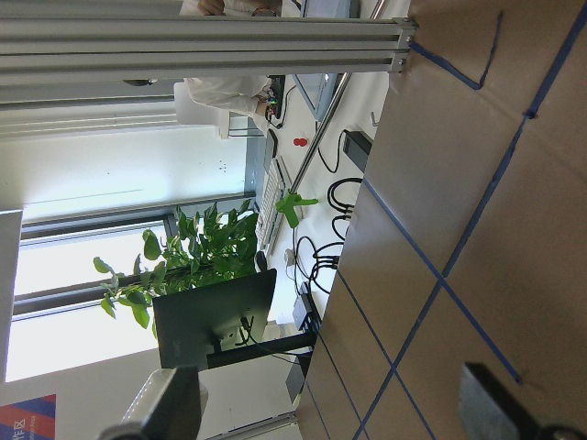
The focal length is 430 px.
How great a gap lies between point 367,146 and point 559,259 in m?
0.464

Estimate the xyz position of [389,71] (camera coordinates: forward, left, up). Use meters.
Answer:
(0.581, -0.128, 0.202)

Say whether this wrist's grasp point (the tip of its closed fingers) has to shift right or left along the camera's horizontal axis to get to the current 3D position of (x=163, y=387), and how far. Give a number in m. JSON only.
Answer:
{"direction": "left", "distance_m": 0.052}

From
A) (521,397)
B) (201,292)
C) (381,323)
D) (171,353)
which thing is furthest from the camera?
(171,353)

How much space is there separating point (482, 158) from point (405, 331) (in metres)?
0.330

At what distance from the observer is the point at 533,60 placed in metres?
0.413

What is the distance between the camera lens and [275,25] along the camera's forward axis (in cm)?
48.8

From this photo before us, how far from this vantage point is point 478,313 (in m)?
0.537

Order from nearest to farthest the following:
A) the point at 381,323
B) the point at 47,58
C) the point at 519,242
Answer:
1. the point at 47,58
2. the point at 519,242
3. the point at 381,323

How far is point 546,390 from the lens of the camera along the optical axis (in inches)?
18.02

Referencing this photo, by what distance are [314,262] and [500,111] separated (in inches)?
31.62

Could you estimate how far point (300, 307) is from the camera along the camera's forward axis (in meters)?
1.308

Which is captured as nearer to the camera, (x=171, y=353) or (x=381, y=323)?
(x=381, y=323)

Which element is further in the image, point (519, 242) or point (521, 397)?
point (521, 397)

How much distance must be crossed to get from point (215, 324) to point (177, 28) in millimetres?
858

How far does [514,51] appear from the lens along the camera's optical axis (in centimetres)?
43.1

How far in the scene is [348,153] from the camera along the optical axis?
88.6 cm

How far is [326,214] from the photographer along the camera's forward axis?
1.086m

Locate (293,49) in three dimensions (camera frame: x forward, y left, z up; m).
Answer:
(0.512, 0.003, 0.205)

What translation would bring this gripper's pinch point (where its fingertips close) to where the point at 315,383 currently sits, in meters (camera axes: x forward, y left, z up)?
(0.994, -0.041, -0.385)

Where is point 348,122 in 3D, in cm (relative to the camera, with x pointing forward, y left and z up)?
(90.9, -11.4, 20.8)

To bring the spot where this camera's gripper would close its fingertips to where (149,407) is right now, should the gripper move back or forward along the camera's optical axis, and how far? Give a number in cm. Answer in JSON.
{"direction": "back", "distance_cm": 3.9}

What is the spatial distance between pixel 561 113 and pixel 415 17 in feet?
0.811

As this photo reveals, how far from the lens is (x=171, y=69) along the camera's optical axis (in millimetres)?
475

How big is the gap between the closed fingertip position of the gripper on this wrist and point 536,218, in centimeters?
36.9

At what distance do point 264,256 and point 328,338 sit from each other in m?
0.702

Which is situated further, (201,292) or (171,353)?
(171,353)
